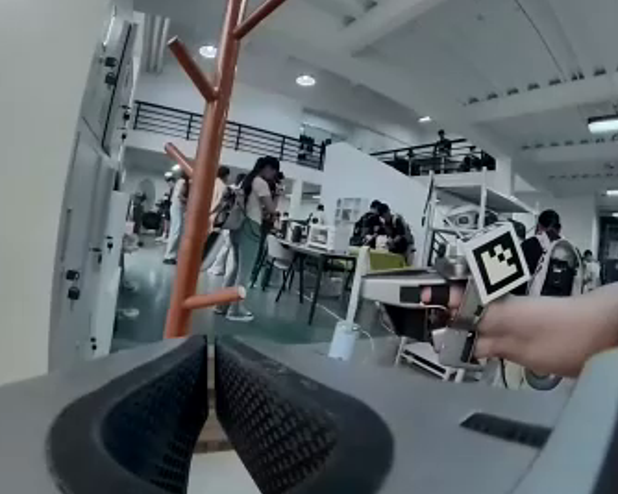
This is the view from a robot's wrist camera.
distance the point at (185, 98) to the coat stand at (211, 169):
6.2 m
the point at (245, 71) depth estimate:
3.9 m
nearer item, the point at (391, 361) vs the coat stand at (211, 169):
the coat stand at (211, 169)
